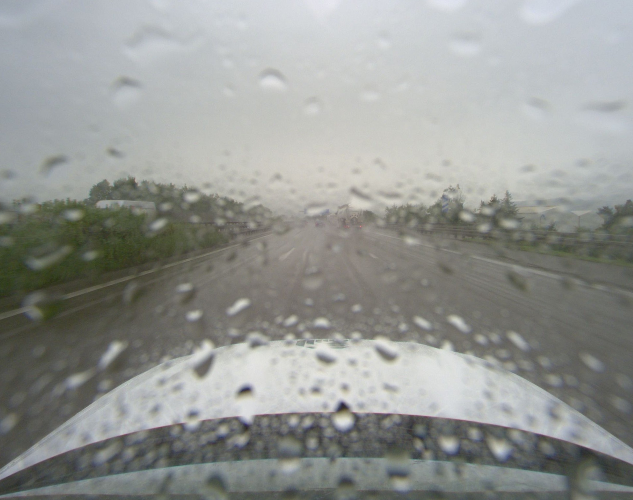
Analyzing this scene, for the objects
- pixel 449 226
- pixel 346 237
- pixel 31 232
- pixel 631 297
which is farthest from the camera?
pixel 346 237

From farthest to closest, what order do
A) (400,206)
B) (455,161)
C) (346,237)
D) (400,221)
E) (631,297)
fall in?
(400,206), (400,221), (346,237), (455,161), (631,297)

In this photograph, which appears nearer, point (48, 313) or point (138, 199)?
point (48, 313)

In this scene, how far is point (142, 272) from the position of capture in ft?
32.2

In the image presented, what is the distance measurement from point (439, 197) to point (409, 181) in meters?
3.00

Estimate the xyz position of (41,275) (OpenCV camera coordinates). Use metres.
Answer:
(-6.28, 0.54, 7.46)

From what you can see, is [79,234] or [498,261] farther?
[498,261]

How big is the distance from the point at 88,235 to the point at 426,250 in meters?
25.9

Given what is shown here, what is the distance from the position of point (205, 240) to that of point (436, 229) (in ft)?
66.4

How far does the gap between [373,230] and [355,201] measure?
4.33 m

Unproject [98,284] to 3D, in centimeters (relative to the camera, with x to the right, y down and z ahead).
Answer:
(-624, 92, 934)

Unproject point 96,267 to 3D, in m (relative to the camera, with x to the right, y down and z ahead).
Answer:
(-6.16, 0.44, 9.13)

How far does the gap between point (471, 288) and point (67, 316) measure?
9.84 metres

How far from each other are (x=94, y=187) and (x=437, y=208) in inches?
1896

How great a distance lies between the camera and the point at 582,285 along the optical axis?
7.09 meters

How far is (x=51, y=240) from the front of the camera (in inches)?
315

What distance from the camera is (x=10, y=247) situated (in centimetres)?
701

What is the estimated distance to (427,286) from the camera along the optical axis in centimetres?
708

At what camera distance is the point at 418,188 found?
28.8 metres

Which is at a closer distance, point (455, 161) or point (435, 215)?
point (455, 161)

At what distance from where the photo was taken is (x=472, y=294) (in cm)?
652

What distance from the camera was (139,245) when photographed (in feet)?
36.6

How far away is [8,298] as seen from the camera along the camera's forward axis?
6661mm
